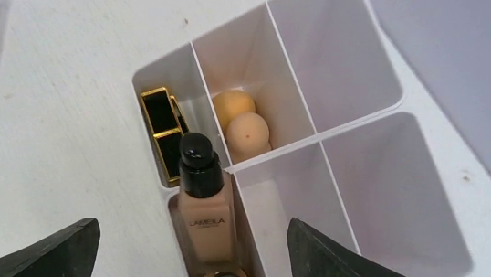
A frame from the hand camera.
### If a crop mistakenly cut the black-gold lipstick located at [160, 127] out of the photo, which half was removed, left or right?
left

### From which side should air be blown at the black-gold lipstick located at [160, 127] to move it away from the photo's middle, right or left?
right

### Which vertical edge of the picture, left or right, is nearest to the white box located at [390, 120]?
right

### If the two vertical halves of the frame changed places, would the part of the white box located at [390, 120] be found to the left of the centre line?
yes

